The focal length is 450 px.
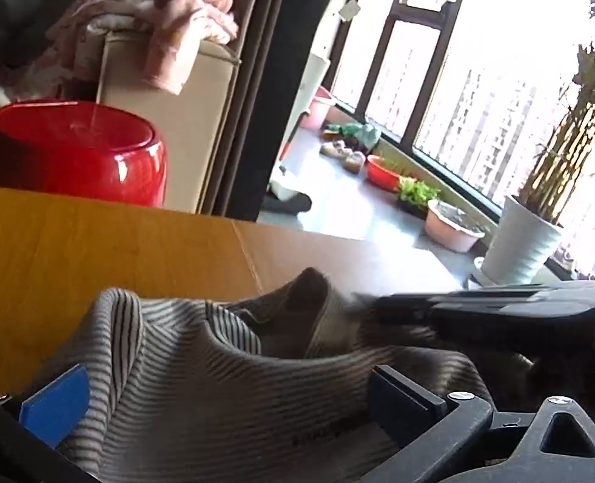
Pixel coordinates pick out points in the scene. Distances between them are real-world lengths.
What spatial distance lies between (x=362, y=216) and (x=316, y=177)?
0.414 m

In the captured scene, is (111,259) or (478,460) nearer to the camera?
(478,460)

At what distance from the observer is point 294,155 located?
8.992 feet

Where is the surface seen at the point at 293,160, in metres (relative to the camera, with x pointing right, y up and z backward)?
(-0.016, 0.472, -2.643)

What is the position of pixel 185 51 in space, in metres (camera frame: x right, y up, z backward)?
(-0.176, 0.318, -0.691)

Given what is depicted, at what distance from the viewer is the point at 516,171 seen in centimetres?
233.9

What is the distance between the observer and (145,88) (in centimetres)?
71.9

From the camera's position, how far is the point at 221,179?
1.116m

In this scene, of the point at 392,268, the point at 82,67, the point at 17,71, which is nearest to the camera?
the point at 392,268

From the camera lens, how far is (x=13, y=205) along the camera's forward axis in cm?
34.9

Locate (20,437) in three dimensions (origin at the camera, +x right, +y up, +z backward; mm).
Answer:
(-52, -38, -69)

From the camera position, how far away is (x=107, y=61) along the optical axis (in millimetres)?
686

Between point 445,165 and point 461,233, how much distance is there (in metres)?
0.810

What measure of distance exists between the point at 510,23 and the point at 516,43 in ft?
0.464

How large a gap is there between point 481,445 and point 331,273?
353mm

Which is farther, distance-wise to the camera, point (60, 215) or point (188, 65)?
point (188, 65)

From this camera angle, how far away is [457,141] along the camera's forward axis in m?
2.735

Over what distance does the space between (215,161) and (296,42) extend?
1.716 ft

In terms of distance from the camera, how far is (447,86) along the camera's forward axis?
277.8 cm

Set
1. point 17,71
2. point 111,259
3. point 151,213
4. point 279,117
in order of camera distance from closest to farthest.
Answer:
point 111,259
point 151,213
point 17,71
point 279,117

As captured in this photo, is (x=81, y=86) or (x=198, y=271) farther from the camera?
(x=81, y=86)

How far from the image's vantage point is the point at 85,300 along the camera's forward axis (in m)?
0.284

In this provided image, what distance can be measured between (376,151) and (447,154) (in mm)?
555
